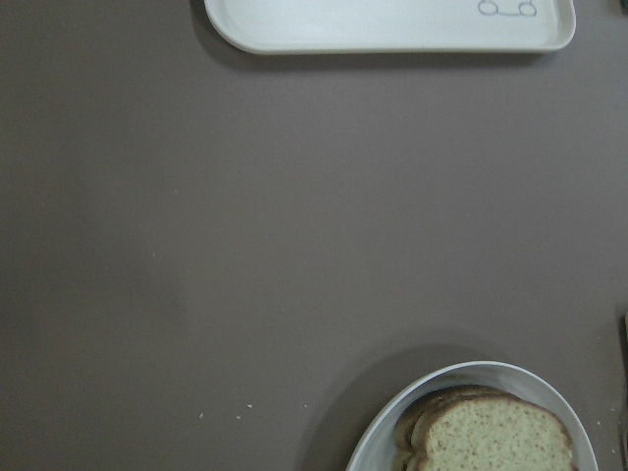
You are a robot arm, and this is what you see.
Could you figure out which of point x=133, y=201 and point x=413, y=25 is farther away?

point x=413, y=25

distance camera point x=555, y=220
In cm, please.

37.3

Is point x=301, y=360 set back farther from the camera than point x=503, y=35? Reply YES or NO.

NO

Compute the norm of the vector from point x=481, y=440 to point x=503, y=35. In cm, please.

30.7

